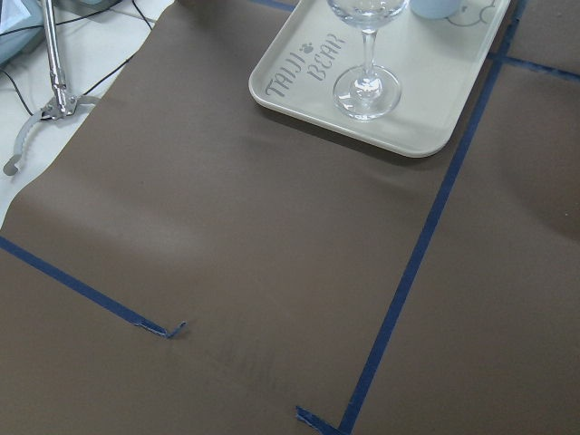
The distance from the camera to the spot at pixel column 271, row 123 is 45.2 centimeters.
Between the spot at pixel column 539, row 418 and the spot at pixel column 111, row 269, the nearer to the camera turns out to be the spot at pixel column 539, row 418.
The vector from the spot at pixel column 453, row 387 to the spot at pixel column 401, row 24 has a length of 38.4 centimeters.
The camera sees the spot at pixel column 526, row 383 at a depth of 32.0 centimeters.
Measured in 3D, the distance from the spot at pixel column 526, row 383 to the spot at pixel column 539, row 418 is 2.5 centimeters.
